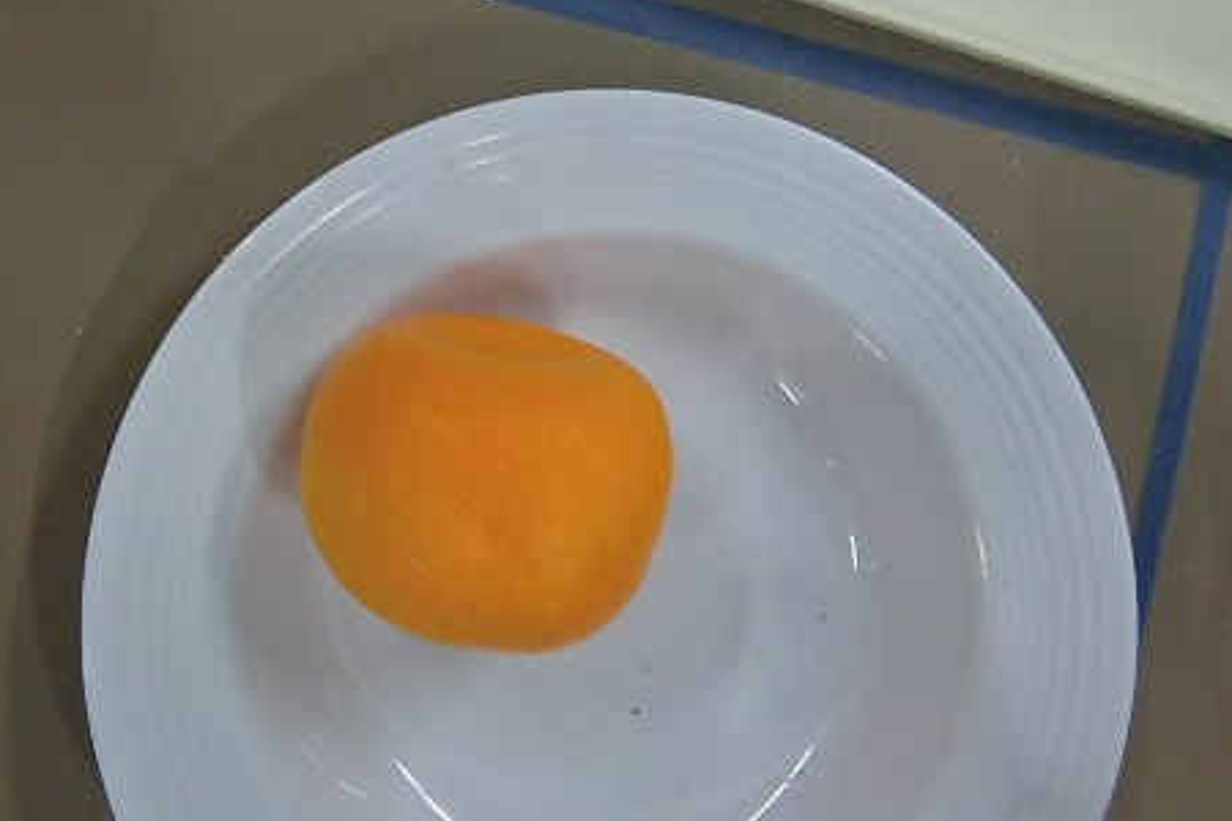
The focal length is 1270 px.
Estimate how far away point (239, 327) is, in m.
0.270
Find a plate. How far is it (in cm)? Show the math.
Position in the image: (866, 663)
Opposite edges: (97, 510), (1121, 510)
Size in pixels = 1121 - 97 = 1024 px
Real size ≈ 24.6 cm
Depth = focal length * real size / size in pixels = 1270 * 24.6 / 1024 = 30.5 cm
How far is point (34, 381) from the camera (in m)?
0.285
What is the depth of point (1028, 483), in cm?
31.2
